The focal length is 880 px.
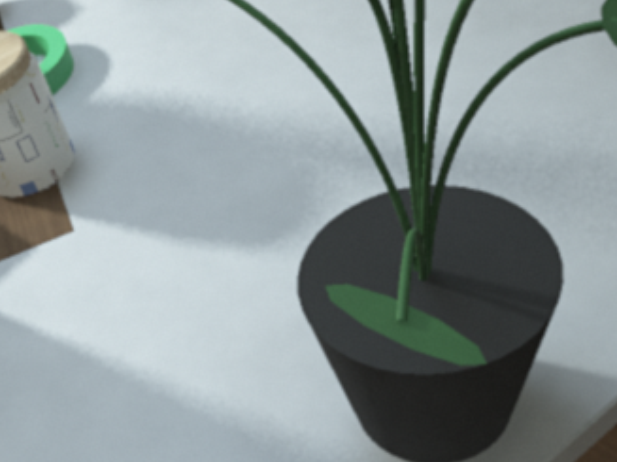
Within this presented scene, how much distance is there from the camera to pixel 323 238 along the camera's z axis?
0.472 m

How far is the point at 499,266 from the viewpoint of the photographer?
44.3 centimetres

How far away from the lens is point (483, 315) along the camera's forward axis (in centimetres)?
42.3

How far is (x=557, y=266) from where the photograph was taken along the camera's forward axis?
1.437 ft

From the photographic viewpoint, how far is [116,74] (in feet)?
2.672

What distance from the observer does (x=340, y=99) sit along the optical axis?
1.327 feet

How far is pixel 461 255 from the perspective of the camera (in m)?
0.451

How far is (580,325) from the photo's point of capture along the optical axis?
21.60 inches

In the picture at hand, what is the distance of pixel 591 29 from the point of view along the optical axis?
1.107 feet
